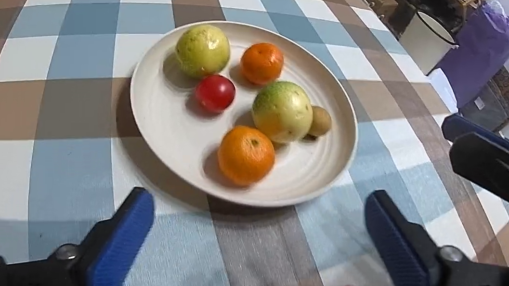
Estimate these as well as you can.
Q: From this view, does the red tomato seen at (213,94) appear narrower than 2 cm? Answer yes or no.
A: no
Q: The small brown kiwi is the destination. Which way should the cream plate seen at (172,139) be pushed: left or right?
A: right
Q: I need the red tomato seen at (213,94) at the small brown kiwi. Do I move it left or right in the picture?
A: right
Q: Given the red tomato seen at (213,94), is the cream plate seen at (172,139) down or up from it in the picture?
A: down
